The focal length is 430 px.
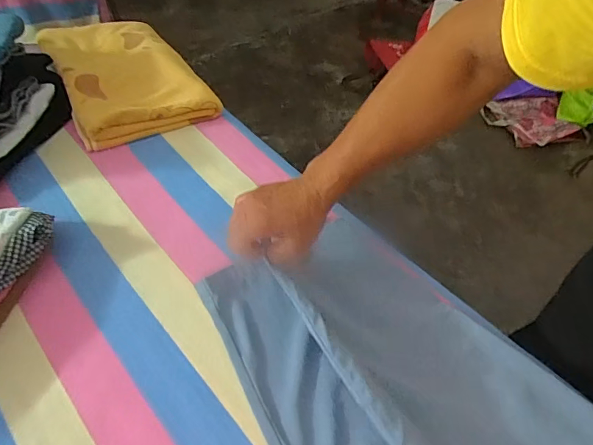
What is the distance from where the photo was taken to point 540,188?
4.257ft

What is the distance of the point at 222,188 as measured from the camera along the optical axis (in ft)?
2.021

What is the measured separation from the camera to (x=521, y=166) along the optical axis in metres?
1.332

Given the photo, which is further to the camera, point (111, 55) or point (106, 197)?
point (111, 55)

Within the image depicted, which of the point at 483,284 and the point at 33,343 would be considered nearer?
the point at 33,343

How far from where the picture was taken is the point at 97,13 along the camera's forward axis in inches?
53.92

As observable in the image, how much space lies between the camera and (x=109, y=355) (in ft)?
1.518

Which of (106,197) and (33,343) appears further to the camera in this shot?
(106,197)

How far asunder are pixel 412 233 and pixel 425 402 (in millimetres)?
876

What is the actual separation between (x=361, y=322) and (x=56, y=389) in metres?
0.327

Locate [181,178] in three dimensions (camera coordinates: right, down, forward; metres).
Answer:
(-0.164, -0.063, 0.614)

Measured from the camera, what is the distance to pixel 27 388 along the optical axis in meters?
0.437

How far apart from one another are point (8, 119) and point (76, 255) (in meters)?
0.246

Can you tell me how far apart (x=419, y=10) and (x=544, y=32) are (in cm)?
201.0

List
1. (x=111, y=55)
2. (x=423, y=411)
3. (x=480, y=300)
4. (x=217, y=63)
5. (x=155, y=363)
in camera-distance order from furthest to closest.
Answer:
(x=217, y=63) → (x=480, y=300) → (x=111, y=55) → (x=155, y=363) → (x=423, y=411)

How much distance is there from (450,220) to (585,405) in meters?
0.864

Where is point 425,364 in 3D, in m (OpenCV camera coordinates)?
(0.134, 0.147, 0.450)

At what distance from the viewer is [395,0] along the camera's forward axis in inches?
80.39

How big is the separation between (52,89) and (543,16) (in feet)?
2.261

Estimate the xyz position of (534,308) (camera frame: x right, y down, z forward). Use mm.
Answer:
(594, 214, 1081)

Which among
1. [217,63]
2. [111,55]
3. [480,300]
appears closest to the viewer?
[111,55]

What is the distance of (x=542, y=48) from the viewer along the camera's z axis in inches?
8.94

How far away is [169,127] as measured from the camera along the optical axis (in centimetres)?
68.0
